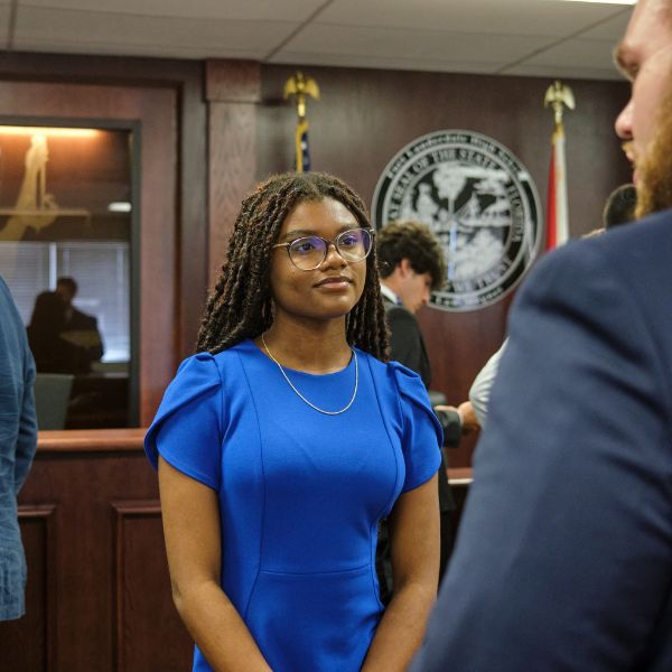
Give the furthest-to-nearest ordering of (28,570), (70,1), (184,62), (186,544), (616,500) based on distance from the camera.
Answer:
(184,62), (70,1), (28,570), (186,544), (616,500)

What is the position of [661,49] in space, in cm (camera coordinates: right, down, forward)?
(20, -18, 68)

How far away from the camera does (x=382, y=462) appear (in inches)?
62.4

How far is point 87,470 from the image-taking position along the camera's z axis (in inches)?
135

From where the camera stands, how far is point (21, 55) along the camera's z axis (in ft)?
16.3

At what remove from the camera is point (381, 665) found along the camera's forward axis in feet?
5.09

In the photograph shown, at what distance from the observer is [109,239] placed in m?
5.24

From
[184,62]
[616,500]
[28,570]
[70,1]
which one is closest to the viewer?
[616,500]

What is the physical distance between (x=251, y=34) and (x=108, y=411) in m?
1.90

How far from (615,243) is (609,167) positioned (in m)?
5.53

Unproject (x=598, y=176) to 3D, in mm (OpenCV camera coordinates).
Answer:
(1420, -863, 5852)

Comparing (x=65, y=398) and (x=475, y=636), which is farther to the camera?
(x=65, y=398)

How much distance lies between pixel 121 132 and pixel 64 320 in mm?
955

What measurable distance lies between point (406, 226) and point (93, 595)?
5.38 ft

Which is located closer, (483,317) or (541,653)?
(541,653)

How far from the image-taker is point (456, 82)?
559cm

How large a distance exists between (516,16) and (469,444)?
222 cm

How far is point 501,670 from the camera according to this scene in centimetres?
56

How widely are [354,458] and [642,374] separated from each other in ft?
3.42

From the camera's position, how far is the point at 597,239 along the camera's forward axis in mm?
569

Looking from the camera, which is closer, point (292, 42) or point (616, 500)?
point (616, 500)

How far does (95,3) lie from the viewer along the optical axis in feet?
13.9

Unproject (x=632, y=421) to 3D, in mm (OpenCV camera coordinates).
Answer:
(146, 42, 534)
